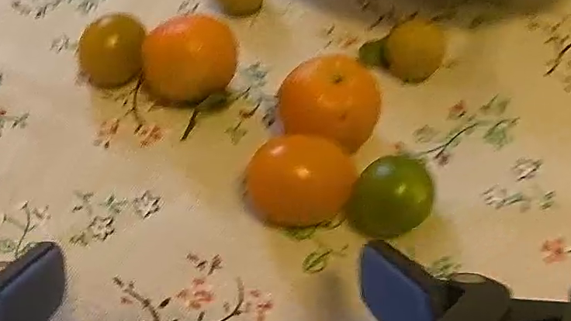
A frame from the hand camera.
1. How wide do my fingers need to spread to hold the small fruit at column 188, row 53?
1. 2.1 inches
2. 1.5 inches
2
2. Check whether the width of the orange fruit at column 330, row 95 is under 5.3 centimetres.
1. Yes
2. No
1
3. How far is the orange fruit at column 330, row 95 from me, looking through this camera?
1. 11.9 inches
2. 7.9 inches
2
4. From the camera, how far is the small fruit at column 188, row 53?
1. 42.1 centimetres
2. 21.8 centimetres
2
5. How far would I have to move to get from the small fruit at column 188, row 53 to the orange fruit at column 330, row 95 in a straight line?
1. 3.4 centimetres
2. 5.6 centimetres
2
